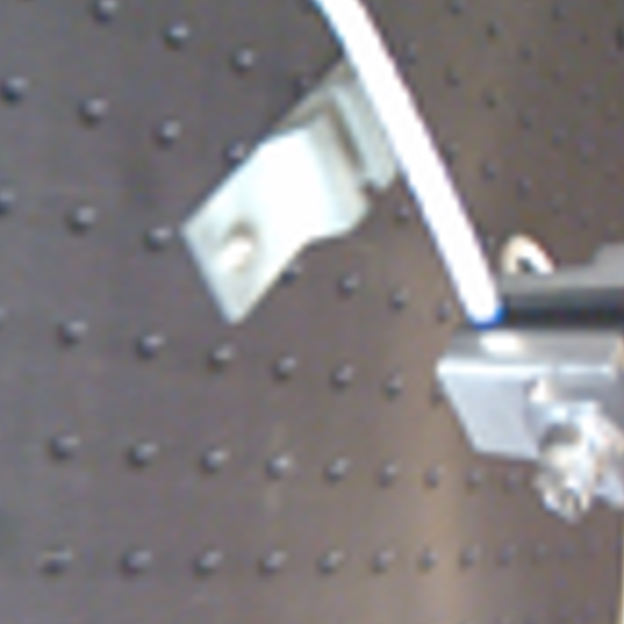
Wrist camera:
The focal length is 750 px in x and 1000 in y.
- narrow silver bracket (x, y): [276, 211]
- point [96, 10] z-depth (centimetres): 21.5
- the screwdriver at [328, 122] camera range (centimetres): Not in view
